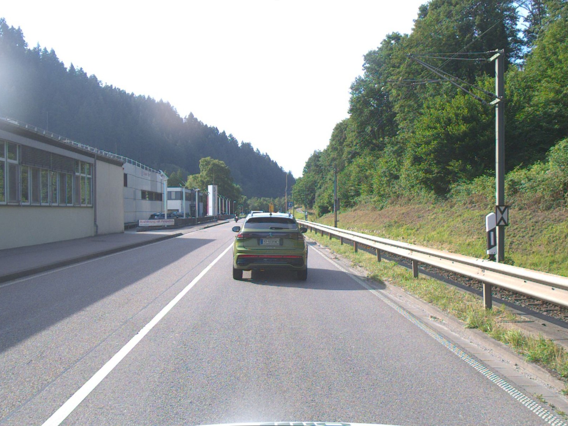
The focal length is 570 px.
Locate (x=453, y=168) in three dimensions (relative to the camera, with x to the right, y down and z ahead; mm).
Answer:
(12751, -3234, 43398)

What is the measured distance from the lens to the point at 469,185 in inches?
1642

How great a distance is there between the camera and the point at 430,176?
150 feet

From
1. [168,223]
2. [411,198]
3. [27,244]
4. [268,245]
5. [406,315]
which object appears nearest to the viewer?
[406,315]

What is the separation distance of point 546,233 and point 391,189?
4030 centimetres

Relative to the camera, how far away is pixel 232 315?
853 centimetres

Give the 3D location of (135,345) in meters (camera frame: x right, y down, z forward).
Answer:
(-1.70, 1.44, 6.53)

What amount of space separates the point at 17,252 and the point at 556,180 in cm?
2441

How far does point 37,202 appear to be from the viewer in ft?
73.5

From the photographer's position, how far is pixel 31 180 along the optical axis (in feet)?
71.3

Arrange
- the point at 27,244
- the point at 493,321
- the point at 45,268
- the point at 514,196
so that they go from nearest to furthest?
the point at 493,321 → the point at 45,268 → the point at 27,244 → the point at 514,196

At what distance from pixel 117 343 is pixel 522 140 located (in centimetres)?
4277

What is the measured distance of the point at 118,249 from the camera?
21.5 meters

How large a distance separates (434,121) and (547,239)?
22.4 m

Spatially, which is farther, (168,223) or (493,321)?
(168,223)

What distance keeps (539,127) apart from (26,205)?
126 feet

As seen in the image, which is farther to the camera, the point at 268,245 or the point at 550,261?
the point at 550,261

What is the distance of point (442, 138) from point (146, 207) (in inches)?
1757

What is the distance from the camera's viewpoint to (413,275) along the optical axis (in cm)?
1251

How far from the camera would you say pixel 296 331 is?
24.5 feet

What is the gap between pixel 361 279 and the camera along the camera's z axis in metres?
13.7

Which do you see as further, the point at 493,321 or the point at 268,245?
the point at 268,245

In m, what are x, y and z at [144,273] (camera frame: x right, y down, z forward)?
(-3.43, 1.43, 14.01)
